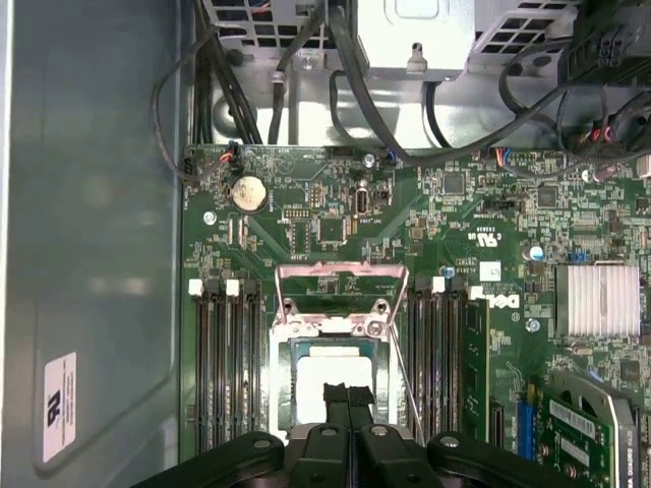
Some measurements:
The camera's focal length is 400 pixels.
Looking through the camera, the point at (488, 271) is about 0.245 m away.
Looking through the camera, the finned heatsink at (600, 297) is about 0.237 m away.
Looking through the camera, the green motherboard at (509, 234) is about 0.246 m away.
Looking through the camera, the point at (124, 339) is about 0.174 m away.
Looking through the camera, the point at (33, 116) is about 0.114 m away.
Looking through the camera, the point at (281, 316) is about 0.238 m away.
